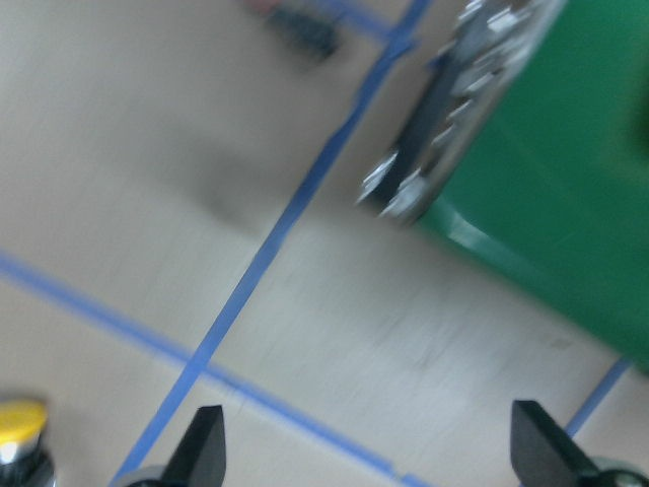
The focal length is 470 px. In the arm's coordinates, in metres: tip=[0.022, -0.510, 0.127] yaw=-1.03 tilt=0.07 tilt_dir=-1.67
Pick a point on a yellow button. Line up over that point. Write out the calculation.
Yellow button: at (23, 418)
Where the gripper would land: (336, 302)
Error right in the image ≈ -0.196 m
Error up in the image ≈ -0.063 m
Image right, in the arm's axes = (cos(yaw), sin(yaw)) = (cos(-1.03), sin(-1.03)) = (0.515, -0.857)
Image up, in the arm's axes = (-sin(yaw), cos(yaw)) = (0.857, 0.515)
Move = error right · image right + error up · image up = -0.196 · (0.515, -0.857) + (-0.063) · (0.857, 0.515) = (-0.155, 0.136) m
Target = tip + move = (0.022, -0.510) + (-0.155, 0.136) = (-0.133, -0.374) m
Length of the move = √((-0.155)² + 0.136²) = 0.206 m
Lined up before the move (within 0.02 m)? 0.206 ≥ 0.02, so no
